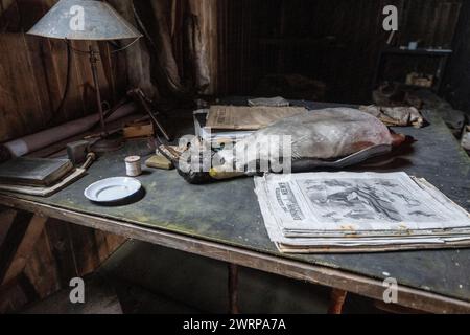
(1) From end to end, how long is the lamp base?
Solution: 13 cm
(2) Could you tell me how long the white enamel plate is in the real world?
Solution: 18 cm
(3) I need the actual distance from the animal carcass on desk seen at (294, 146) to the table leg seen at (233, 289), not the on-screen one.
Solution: 71 cm
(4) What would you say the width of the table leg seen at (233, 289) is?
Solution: 4 cm
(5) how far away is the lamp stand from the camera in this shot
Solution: 155 cm
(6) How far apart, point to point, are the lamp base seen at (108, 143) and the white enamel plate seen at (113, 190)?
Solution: 37 cm
